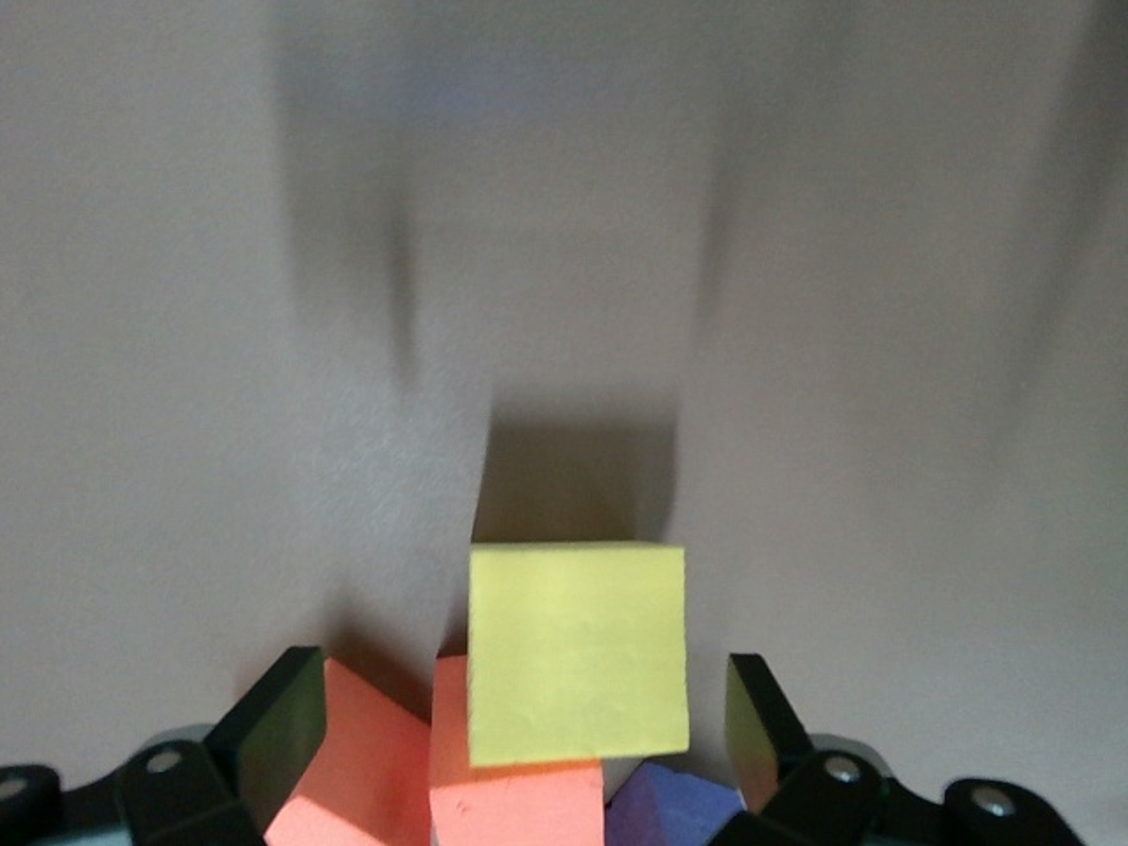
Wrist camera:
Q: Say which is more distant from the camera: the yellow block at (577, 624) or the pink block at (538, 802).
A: The pink block is further.
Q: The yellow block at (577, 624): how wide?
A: Best guess: 0.063 meters.
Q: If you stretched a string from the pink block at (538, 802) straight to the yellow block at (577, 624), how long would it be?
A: approx 0.080 meters
